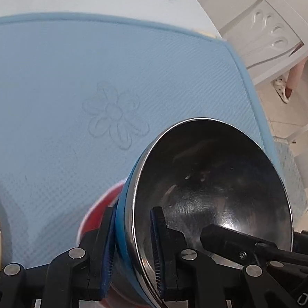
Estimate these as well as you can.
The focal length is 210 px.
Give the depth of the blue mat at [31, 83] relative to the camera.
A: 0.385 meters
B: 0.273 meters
B
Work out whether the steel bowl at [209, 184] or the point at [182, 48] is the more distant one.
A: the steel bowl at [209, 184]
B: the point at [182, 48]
B
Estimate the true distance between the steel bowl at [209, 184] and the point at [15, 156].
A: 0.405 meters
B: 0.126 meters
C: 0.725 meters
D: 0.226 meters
D
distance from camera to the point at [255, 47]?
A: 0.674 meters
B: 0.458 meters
A
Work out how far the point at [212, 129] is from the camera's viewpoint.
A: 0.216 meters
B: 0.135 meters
B
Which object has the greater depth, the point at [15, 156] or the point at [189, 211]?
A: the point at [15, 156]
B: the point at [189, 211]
A
